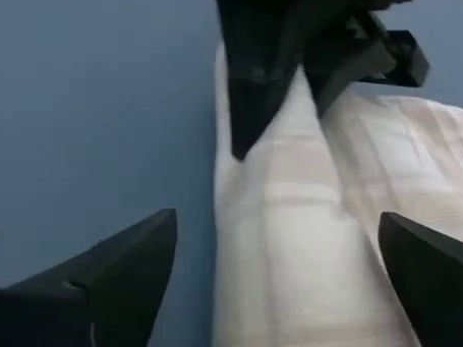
What's the remaining forward stroke to the plaid cloth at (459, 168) in millimeters? Use a full sentence. Ignoring sideways offset, the plaid cloth is ahead of the fingertips along the approach axis by 98 mm.
Where is the plaid cloth left-right relative to the gripper fingers, and how far in millimeters? Use a full sentence. To be in line with the plaid cloth, the fingertips should slide 122 mm to the right.
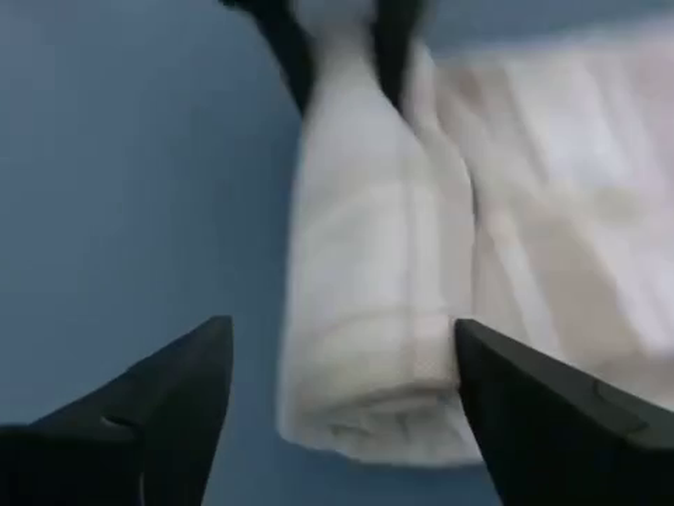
What's the remaining forward stroke to the cloth at (580, 128) in millimeters? Use a full sentence. Ignoring sideways offset, the cloth at (580, 128) is ahead of the fingertips along the approach axis by 103 mm.
Where is the cloth at (580, 128) left-right relative to the gripper fingers, and how far in millimeters? Use a full sentence. To be in line with the cloth at (580, 128), the fingertips should slide 107 mm to the right.
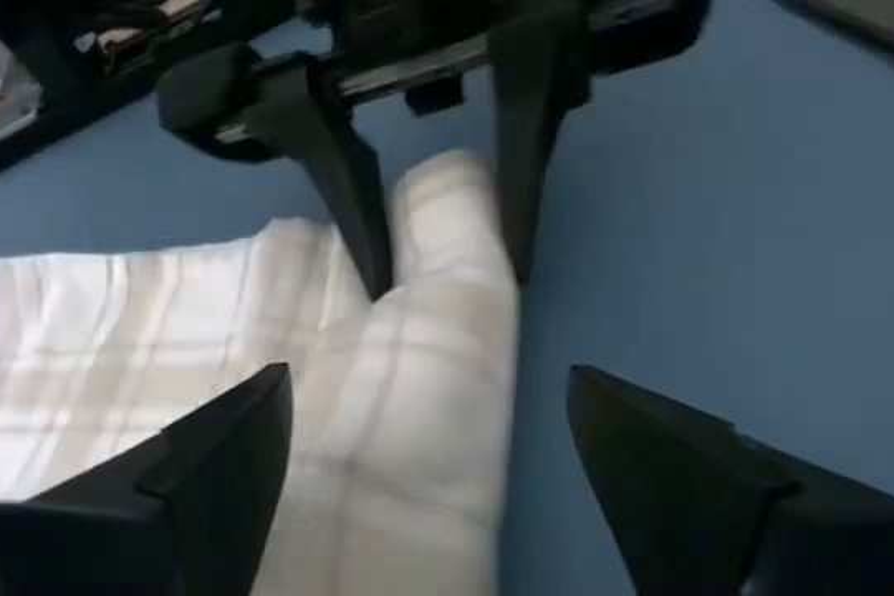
What's the remaining forward stroke to the plaid cloth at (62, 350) in millimeters? Use a full sentence. Ignoring sideways offset, the plaid cloth is ahead of the fingertips along the approach axis by 144 mm.
Where is the plaid cloth left-right relative to the gripper fingers, and how far in millimeters? Use a full sentence. To be in line with the plaid cloth, the fingertips should slide 174 mm to the left.
